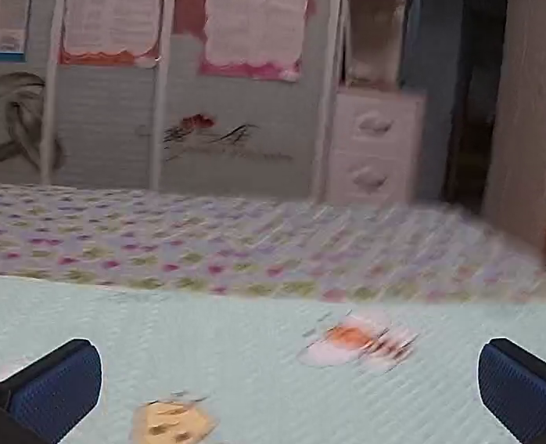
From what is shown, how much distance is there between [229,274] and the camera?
3.132 feet

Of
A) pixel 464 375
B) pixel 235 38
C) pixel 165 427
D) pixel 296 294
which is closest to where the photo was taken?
pixel 165 427

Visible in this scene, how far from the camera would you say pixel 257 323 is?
766 millimetres

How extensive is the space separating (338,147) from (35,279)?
1.83 m

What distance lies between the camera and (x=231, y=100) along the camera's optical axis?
240.1 cm

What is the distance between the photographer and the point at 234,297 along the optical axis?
0.85m

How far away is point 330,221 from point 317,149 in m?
1.13

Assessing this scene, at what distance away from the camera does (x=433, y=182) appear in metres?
4.65

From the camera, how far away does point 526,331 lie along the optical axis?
0.78 metres

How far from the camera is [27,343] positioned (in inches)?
24.58

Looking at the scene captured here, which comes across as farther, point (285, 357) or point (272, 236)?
point (272, 236)

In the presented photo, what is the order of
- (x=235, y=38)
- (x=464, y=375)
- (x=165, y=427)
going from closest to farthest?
(x=165, y=427), (x=464, y=375), (x=235, y=38)

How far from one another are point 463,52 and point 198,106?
2.78 meters

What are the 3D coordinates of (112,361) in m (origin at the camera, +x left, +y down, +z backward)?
(0.176, 0.153, -0.613)

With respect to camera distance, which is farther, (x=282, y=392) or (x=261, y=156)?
(x=261, y=156)

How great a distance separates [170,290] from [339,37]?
1.82 meters

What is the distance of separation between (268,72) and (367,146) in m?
0.53

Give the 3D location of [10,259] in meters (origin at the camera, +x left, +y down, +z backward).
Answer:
(0.435, 0.064, -0.902)

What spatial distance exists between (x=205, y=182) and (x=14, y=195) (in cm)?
116.7

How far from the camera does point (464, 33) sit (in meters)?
4.22

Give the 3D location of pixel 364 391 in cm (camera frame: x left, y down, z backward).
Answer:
(-9.6, 18.1, -60.2)

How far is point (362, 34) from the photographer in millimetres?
2745

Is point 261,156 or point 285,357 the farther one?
point 261,156
